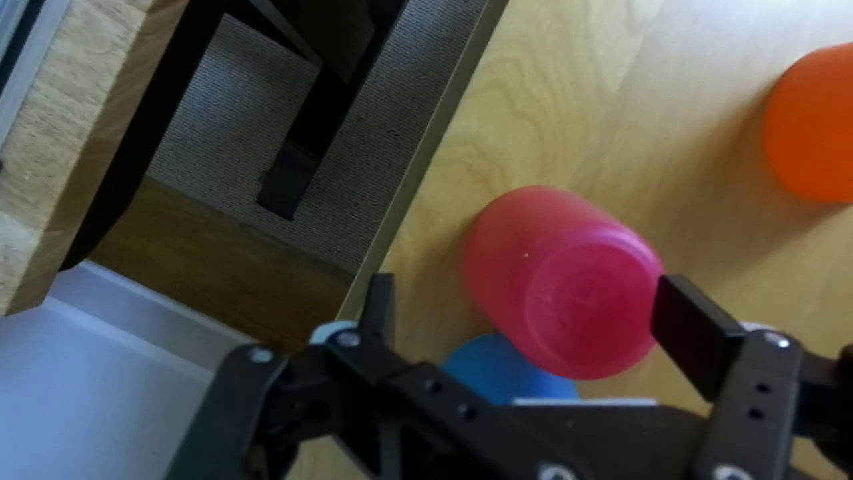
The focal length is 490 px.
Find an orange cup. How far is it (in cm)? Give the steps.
Pixel: (816, 127)
Opposite edges: (805, 55), (805, 201)
Span in pixels = 201 - 55 = 146 px
True span ≈ 6.8 cm
Depth = focal length · true span / span in pixels = 490 · 6.8 / 146 = 22.8 cm
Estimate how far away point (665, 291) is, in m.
0.152
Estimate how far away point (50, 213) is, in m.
0.276
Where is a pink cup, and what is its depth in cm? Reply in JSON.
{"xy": [593, 300], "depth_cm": 16.2}
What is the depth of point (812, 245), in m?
0.246
